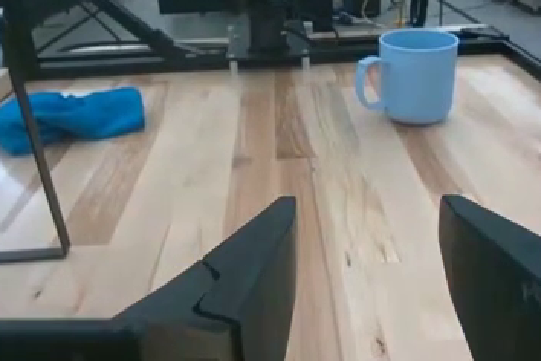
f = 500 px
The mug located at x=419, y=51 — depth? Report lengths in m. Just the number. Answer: 0.512
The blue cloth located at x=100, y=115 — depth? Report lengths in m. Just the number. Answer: 0.562
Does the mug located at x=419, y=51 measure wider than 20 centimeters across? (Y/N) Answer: N
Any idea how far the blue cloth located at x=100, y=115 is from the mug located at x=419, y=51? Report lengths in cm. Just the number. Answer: 36.3
